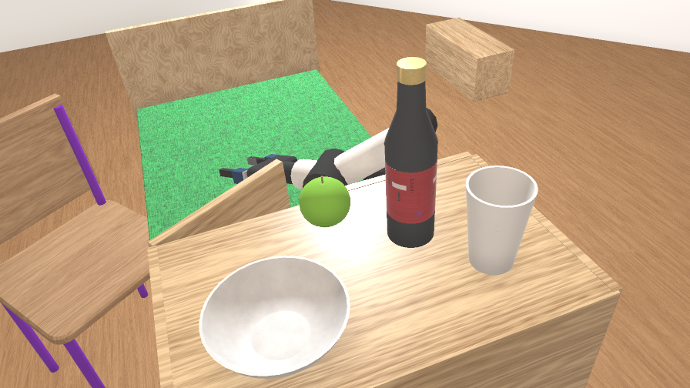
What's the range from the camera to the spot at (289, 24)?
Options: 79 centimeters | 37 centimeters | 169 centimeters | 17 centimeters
169 centimeters
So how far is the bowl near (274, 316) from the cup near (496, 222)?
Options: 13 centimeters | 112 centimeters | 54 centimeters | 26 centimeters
26 centimeters
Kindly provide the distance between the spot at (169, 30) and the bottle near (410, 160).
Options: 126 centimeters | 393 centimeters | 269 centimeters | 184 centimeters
126 centimeters
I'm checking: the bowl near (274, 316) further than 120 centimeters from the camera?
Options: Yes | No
No
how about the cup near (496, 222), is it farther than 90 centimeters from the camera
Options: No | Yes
No
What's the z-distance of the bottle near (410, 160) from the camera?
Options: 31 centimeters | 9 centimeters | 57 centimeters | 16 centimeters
57 centimeters
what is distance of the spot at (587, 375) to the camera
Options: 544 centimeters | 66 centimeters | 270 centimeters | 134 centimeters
66 centimeters
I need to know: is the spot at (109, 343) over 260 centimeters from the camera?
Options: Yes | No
No
